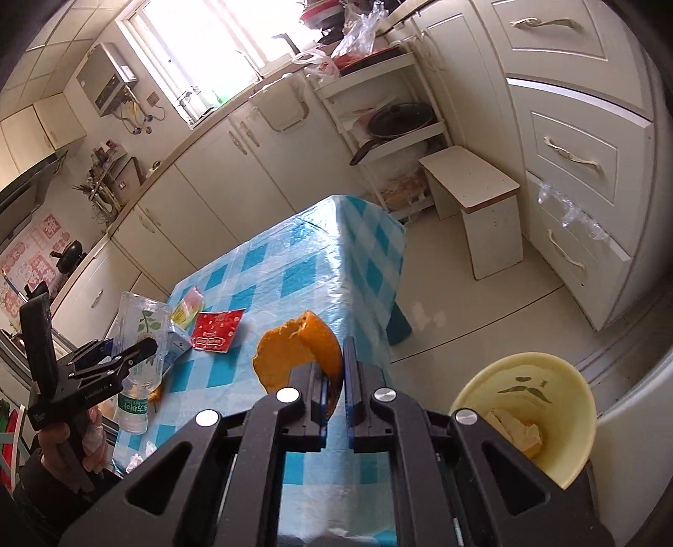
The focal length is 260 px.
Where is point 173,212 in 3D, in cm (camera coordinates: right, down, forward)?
(-87.4, -37.4, 115.1)

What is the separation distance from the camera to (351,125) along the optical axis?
85.9 cm

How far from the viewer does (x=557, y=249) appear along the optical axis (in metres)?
0.399

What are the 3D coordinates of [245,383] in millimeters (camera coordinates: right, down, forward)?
(-101, 111, 259)

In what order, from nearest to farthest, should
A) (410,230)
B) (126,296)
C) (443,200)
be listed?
1. (126,296)
2. (443,200)
3. (410,230)

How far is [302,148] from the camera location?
1.004 meters

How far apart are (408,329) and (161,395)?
0.597 m

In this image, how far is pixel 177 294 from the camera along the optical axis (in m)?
0.558

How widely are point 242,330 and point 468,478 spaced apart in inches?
12.83

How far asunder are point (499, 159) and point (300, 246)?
58.6 centimetres

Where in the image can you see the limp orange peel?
(294, 358)

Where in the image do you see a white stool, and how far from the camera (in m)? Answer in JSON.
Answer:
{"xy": [475, 185], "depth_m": 0.554}

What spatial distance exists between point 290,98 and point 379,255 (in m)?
0.701

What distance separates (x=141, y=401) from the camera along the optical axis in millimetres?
201

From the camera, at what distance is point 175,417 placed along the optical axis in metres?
0.274

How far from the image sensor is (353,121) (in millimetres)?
858

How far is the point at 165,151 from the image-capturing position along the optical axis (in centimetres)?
134.3

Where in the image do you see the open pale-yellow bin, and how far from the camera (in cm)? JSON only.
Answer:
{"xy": [525, 378], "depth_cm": 30.8}

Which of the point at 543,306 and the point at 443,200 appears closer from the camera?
the point at 543,306

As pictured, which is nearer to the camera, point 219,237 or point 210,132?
point 210,132
